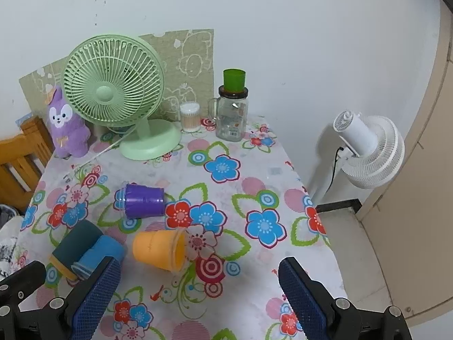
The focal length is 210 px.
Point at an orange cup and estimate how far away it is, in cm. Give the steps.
Position in the image: (158, 249)
Edge pixels: (158, 229), (161, 269)
Span in the image = √((161 - 158)² + (269 - 229)²) = 40 px
Real span ≈ 6.1 cm
Distance from the camera = focal length · real span / span in the image = 210 · 6.1 / 40 = 32.0 cm
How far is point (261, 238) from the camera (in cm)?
37.1
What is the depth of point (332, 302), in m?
0.07
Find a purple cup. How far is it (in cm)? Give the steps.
Position in the image: (144, 200)
Edge pixels: (124, 201), (166, 201)
Span in the image = 166 - 124 = 42 px
Real span ≈ 7.7 cm
Distance from the camera = focal length · real span / span in the image = 210 · 7.7 / 42 = 38.5 cm
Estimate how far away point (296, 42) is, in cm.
43.9
